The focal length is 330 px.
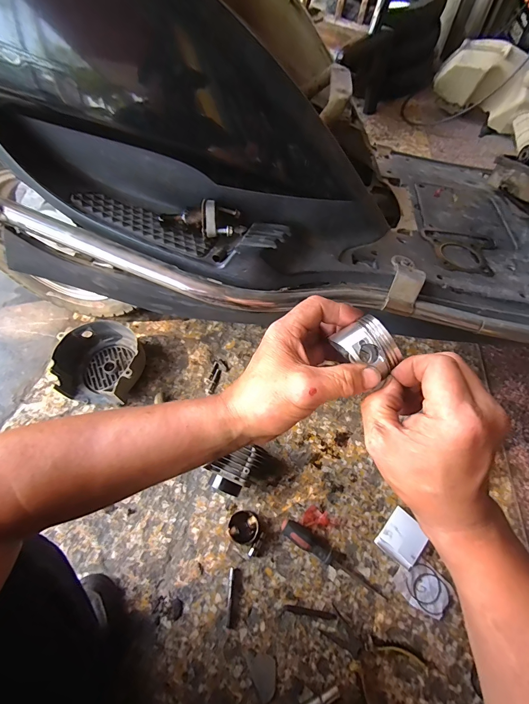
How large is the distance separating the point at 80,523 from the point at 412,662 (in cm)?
58.3

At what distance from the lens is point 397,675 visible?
49.2 centimetres

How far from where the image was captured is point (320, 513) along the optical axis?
0.59 meters

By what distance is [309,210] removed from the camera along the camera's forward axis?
39.7cm

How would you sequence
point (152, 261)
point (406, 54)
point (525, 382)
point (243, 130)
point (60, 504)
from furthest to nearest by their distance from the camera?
1. point (406, 54)
2. point (525, 382)
3. point (243, 130)
4. point (152, 261)
5. point (60, 504)

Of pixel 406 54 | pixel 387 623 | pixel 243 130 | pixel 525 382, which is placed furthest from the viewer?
pixel 406 54

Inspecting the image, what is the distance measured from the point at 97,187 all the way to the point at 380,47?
1121 mm

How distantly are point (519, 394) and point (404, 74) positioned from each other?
108.2 centimetres

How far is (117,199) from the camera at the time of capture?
0.35 metres

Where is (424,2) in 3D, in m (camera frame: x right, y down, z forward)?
(0.490, -1.071, 1.018)

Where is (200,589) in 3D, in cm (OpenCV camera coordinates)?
(-10.6, 39.4, 54.9)

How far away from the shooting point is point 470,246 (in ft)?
1.57

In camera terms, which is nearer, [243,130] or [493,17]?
[243,130]

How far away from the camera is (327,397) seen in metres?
0.23

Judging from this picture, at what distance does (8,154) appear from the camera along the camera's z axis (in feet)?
0.98

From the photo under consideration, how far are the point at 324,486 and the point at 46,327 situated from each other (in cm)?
71.9

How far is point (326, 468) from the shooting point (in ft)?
2.08

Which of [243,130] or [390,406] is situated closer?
[390,406]

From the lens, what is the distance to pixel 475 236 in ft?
1.62

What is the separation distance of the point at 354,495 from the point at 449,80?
1214 millimetres

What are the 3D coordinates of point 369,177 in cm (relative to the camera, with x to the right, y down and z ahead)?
(20.3, -33.7, 64.1)

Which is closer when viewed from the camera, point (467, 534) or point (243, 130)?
point (467, 534)

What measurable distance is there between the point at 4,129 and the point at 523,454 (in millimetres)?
884
